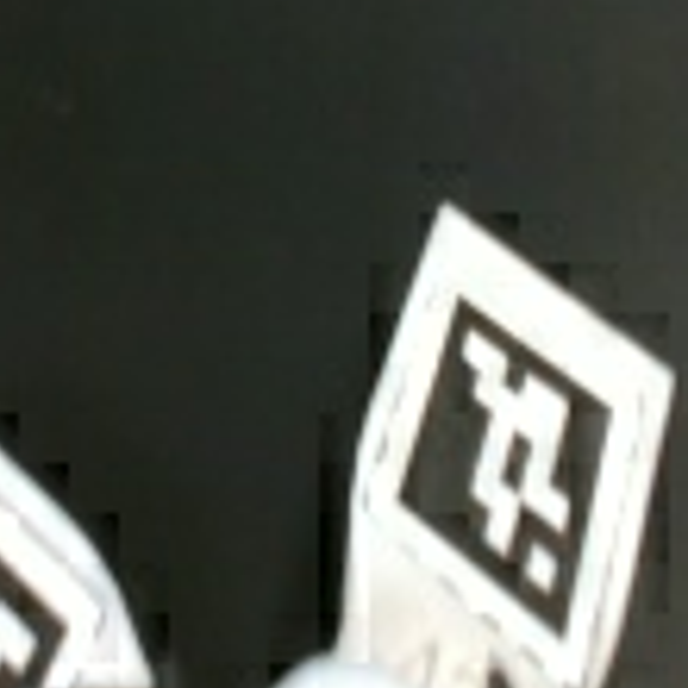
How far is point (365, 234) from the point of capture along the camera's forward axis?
14.2 cm

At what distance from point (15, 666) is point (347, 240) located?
59 millimetres

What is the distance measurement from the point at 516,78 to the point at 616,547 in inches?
2.19

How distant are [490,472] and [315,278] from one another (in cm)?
3.4

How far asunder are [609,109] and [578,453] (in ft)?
0.159

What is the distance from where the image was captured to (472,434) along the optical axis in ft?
0.384

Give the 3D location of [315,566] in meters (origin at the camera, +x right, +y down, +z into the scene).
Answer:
(-0.004, 0.015, 0.123)

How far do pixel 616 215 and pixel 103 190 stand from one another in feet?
0.246

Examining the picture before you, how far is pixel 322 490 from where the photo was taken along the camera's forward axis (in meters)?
0.127

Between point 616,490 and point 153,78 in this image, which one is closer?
point 616,490

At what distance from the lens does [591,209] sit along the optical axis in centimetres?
14.7

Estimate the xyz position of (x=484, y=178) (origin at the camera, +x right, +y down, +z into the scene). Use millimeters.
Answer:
(21, -14, 148)

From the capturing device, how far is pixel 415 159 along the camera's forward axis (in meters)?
0.148

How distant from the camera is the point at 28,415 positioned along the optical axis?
0.128 meters

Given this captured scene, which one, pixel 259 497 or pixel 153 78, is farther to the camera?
pixel 153 78

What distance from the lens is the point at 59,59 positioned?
15.0cm

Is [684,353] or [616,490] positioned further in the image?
[684,353]

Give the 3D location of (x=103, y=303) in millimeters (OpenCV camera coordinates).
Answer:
(-33, -3, 135)

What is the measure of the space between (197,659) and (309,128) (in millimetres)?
52

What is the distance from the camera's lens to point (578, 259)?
144mm

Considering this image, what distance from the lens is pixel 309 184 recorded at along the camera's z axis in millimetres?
145
